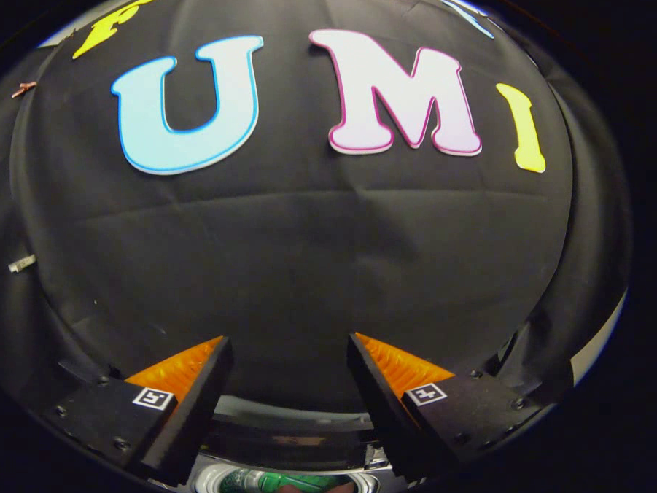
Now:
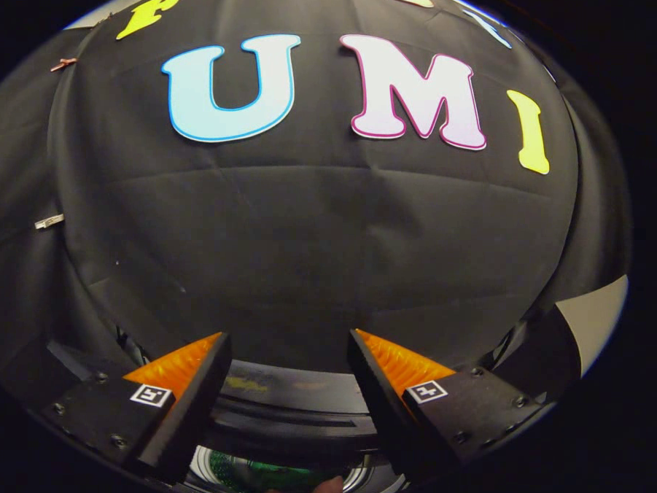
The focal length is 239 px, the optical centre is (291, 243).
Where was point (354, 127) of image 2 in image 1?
[333, 142]
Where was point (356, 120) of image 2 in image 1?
[334, 133]
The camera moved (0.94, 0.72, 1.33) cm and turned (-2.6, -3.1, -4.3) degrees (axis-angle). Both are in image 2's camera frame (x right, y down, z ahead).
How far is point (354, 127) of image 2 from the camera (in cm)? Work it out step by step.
Same point in image 1: (333, 142)
Lens distortion: too large to triangulate
Estimated depth: about 34.6 cm
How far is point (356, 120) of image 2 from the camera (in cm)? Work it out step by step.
Same point in image 1: (334, 133)
Lens distortion: too large to triangulate
Estimated depth: about 34.0 cm
